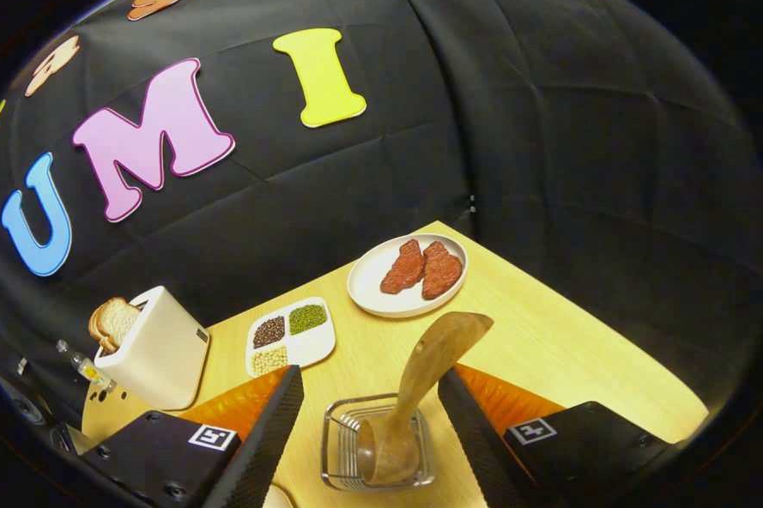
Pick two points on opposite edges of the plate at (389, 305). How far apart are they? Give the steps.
Actual span: about 20.2 cm
Opposite edges: (350, 292), (467, 259)
Apparent span = sqrt((467 - 350)^2 + (292 - 259)^2) = 122 px
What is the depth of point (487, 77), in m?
0.551
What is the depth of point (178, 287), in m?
0.553
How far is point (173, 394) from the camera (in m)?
0.296
